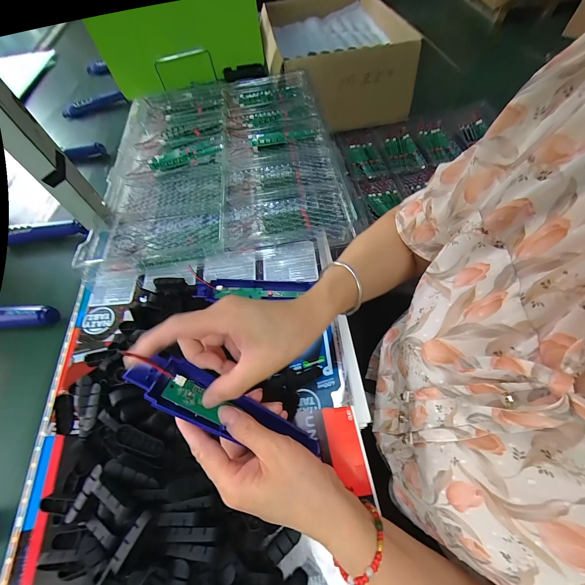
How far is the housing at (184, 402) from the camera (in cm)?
23.2
